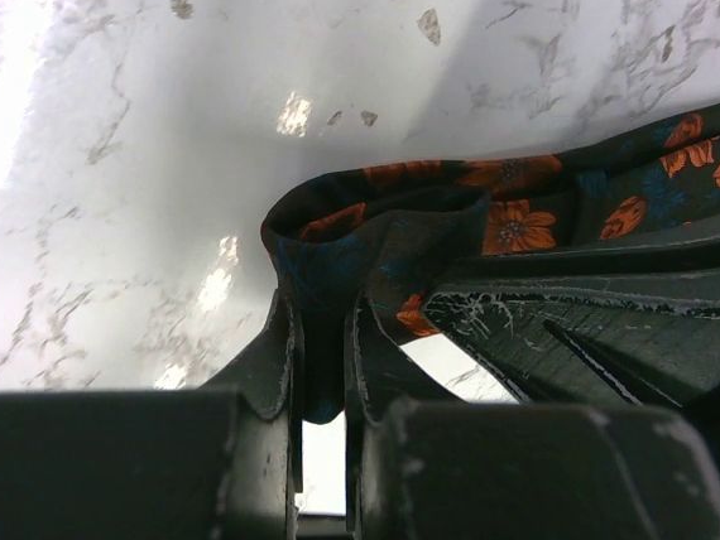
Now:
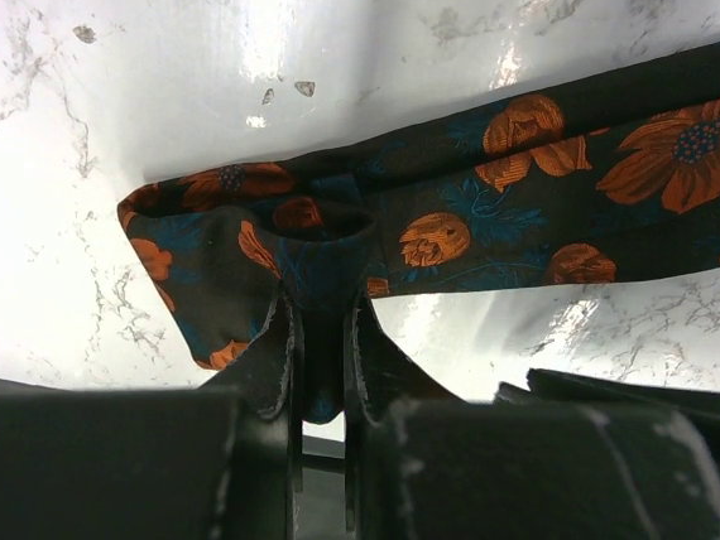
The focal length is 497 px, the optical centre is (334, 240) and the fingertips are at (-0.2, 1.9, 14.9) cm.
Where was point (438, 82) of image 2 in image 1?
[465, 137]
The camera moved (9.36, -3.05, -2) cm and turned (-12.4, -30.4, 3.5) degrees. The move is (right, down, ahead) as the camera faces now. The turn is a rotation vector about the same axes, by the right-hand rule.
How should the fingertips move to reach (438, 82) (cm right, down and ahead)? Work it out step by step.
In image 1: (465, 137)
Lens distortion: small
Corrected for the turn = (465, 137) rotated by (12.4, 30.4, -3.5) degrees = (854, -75)
Parallax in x = 854 − 438 = 416 px
Pixels from centre = 854 − 334 = 520 px
Depth = (focal length × move right − pixels from centre × move ahead) / parallax = (497 × 9.36 − 520 × (-2)) / 416 = (4651.92 − (-1040)) / 416 = 5691.92 / 416 = 13.7 cm
Right of the camera = (x − centre x) × depth / focal length = (438 − 334) × 13.7 / 497 = 2.9 cm
Down from the camera = (y − centre y) × depth / focal length = (82 − 240) × 13.7 / 497 = -4.4 cm
Offset = (right, down, depth) − fingertips = (2.9, -4.4, 13.7) − (-0.2, 1.9, 14.9) = (3.1, -6.3, -1.2) cm
Between the fingers? no
